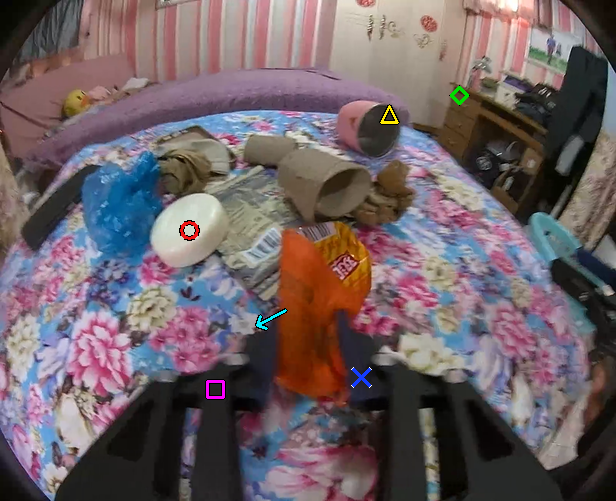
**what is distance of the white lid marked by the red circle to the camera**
14.4 cm.

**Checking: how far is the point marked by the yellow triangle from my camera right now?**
26.6 cm.

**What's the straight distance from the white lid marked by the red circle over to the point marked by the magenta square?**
11.2 cm.

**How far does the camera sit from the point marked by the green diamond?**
147.0 cm.

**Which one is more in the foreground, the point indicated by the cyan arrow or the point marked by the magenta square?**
The point marked by the magenta square.

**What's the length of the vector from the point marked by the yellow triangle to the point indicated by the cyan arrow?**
30.0 cm.

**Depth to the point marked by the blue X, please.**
7.2 cm.

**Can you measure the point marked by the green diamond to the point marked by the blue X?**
245.0 cm.

